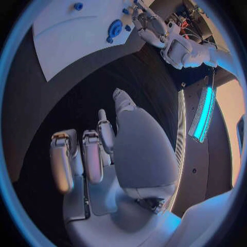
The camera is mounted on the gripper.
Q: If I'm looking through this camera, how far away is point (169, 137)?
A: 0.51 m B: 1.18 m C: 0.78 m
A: B
